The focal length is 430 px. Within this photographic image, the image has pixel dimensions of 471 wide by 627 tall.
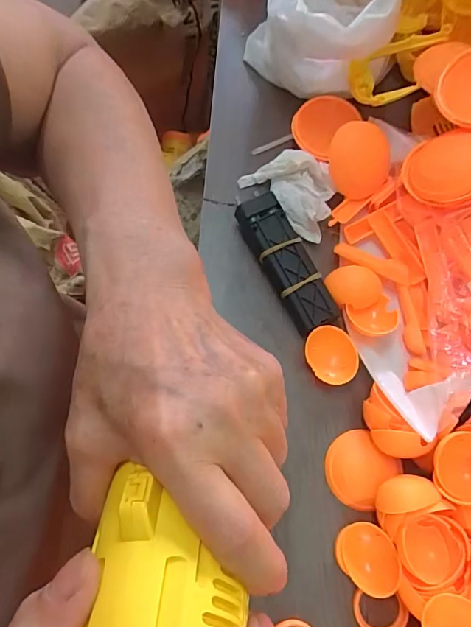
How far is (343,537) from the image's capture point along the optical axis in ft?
0.904

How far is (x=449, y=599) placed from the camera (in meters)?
0.231

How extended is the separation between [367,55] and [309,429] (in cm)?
27.9

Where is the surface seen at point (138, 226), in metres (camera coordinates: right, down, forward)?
(-0.043, -0.037, 0.190)

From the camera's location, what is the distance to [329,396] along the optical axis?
1.029ft

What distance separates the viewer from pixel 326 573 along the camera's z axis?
275 millimetres

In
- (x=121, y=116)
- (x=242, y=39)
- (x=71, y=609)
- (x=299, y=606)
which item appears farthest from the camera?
(x=242, y=39)

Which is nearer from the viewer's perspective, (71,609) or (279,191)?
(71,609)

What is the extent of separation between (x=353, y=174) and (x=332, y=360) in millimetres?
155

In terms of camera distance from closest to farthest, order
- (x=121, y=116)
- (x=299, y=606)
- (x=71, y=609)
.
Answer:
(x=71, y=609) < (x=121, y=116) < (x=299, y=606)

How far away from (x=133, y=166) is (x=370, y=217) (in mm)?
204

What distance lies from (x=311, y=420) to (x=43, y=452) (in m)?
0.192

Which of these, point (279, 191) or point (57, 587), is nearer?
point (57, 587)

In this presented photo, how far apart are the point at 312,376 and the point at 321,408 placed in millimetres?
24

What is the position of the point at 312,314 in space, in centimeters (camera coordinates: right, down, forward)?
(5.6, 0.3, 31.7)

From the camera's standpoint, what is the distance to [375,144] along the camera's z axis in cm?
35.6

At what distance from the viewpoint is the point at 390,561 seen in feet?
0.856

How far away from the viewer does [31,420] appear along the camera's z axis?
173 mm

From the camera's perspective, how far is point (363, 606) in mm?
267

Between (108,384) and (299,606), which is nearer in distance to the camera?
(108,384)

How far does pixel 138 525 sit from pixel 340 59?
0.346m

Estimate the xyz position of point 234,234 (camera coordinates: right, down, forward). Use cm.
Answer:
(-0.1, -6.2, 35.6)

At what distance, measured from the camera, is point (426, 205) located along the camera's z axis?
32.7 centimetres
